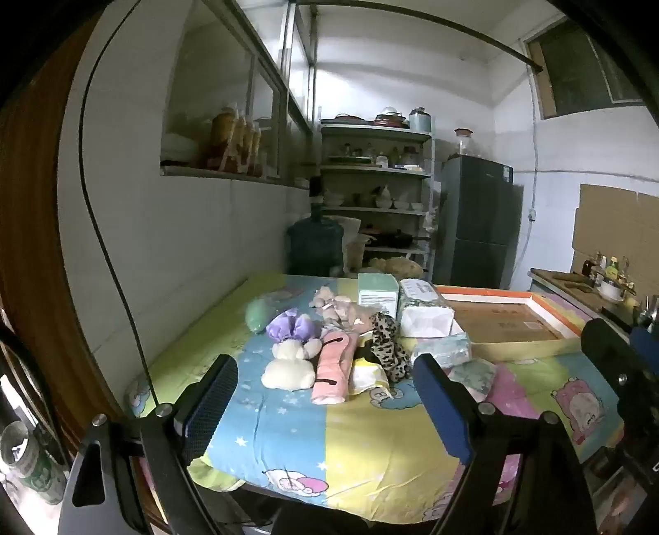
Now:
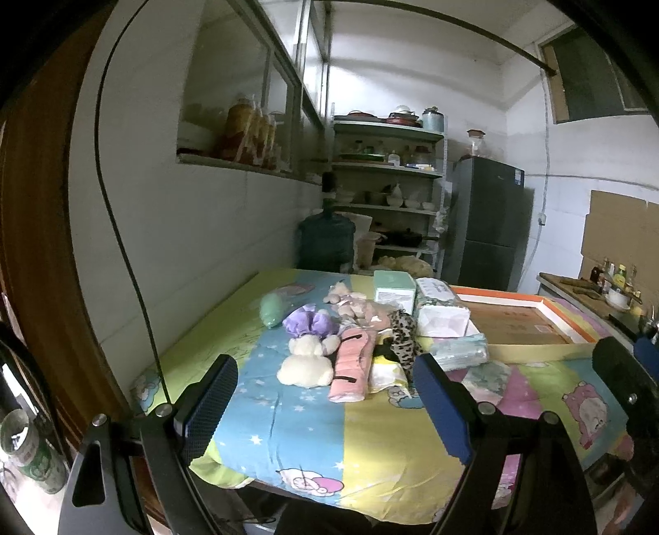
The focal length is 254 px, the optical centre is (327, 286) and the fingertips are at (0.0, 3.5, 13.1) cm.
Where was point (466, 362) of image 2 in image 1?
[449, 362]
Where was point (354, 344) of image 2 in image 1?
[335, 347]
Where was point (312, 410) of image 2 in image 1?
[295, 412]
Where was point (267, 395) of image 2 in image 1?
[252, 398]
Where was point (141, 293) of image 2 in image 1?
[128, 304]
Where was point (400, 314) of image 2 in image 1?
[380, 316]
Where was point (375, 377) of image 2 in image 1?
[356, 379]
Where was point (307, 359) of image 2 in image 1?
[289, 363]
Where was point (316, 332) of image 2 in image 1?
[298, 336]
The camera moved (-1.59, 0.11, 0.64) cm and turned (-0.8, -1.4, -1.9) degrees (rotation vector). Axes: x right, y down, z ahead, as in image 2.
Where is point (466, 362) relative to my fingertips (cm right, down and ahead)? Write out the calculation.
Same point in image 1: (449, 362)
Lens distortion: too large to triangulate
Depth ≈ 25.6 cm
Right of the camera ≈ 16.4 cm
Down from the camera ≈ 8.9 cm
From the fingertips = (right, down, depth) − fingertips = (16.4, 8.9, 25.6) − (0.0, 3.5, 13.1) = (16.4, 5.4, 12.5) cm
Is that point where the fingertips would close? no
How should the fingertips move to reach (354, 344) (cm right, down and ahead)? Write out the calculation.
Same point in image 1: (335, 347)
Lens distortion: small
Corrected for the turn = (335, 347) rotated by (0.8, 1.4, 1.9) degrees = (339, 344)
Disparity in x = 339 − 354 = -15 px
Pixels from centre = 339 − 327 = 12 px
Depth = (focal length × move right − pixels from centre × move ahead) ÷ disparity = (254 × (-1.59) − 12 × 0.64) ÷ (-15) = (-403.86 − 7.68) ÷ (-15) = -411.54 ÷ (-15) = 27.4 cm
Right of the camera = (x − centre x) × depth ÷ focal length = (354 − 327) × 27.4 ÷ 254 = 2.9 cm
Down from the camera = (y − centre y) × depth ÷ focal length = (344 − 286) × 27.4 ÷ 254 = 6.3 cm
From the fingertips = (right, down, depth) − fingertips = (2.9, 6.3, 27.4) − (0.0, 3.5, 13.1) = (2.9, 2.8, 14.3) cm
Is that point where the fingertips would close? no
